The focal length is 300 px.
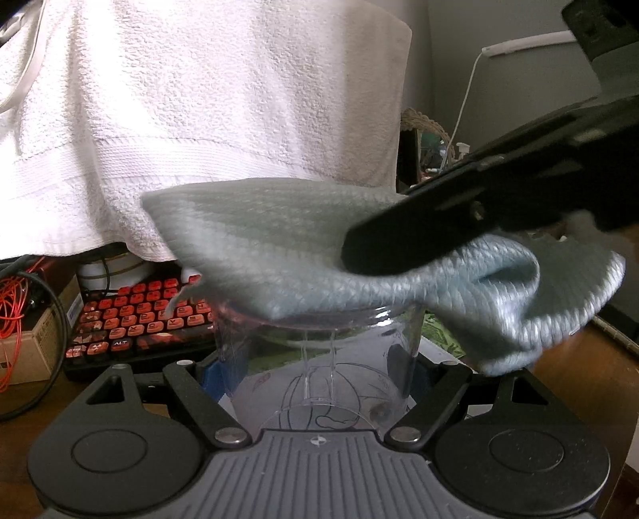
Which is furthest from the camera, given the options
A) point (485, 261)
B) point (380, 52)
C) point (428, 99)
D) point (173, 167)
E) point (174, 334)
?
point (428, 99)

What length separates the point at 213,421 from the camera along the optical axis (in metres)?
0.063

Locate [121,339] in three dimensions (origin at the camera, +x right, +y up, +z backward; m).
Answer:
(-0.164, -0.052, -0.204)

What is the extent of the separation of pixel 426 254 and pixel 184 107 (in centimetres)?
29.7

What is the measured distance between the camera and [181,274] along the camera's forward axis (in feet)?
1.039

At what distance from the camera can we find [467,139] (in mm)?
440

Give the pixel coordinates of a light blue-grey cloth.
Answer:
(280, 248)

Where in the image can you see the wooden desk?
(592, 380)

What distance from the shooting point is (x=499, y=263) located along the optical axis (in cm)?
7.2

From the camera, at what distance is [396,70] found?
0.385 metres

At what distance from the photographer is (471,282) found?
0.250ft

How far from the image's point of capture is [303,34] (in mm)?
282

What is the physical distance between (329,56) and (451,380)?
0.394 metres

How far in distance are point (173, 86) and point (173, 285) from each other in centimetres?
21.5

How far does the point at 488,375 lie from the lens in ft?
0.258

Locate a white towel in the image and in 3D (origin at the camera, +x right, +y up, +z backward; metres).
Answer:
[200, 120], at (-0.125, 0.166, -0.266)

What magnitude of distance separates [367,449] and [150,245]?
28.5 centimetres

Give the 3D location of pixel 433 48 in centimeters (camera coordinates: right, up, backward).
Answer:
(23.4, 46.6, -43.8)

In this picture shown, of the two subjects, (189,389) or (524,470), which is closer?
(524,470)

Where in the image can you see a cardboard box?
(24, 348)

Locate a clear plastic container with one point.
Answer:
[320, 368]

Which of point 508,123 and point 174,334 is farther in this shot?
point 508,123
